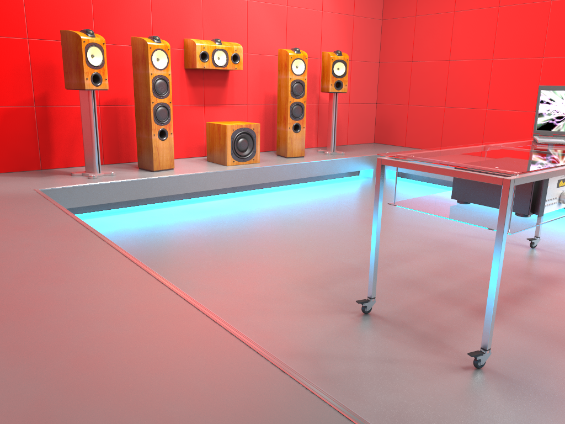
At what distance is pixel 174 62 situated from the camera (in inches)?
175

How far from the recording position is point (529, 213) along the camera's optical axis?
1.82 meters

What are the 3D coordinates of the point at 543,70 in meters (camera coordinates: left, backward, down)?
(-2.47, -4.62, -1.34)

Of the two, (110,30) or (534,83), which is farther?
(534,83)

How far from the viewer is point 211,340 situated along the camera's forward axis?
1.37m

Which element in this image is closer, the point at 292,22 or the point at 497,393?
the point at 497,393

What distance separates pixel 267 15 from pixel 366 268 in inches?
130

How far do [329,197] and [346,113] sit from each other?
199cm

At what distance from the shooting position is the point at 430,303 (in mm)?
2227

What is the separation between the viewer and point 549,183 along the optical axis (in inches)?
71.9

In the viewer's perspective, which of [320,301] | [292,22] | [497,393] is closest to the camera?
[497,393]

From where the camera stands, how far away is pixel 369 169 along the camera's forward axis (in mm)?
5223

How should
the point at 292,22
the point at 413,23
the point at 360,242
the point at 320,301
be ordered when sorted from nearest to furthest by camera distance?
the point at 320,301 < the point at 360,242 < the point at 292,22 < the point at 413,23

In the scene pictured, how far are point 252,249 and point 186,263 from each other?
1.40 feet

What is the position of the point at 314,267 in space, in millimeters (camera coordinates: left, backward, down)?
(-174, -2639, 299)

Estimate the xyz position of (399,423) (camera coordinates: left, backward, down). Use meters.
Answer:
(-0.34, -1.42, 0.62)

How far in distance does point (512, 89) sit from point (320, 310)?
151 inches

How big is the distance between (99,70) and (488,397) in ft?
10.6

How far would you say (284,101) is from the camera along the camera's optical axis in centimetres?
477

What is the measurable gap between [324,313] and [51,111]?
2971 millimetres

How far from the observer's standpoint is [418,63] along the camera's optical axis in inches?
223

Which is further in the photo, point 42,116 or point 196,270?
point 42,116

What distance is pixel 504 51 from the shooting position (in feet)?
16.0
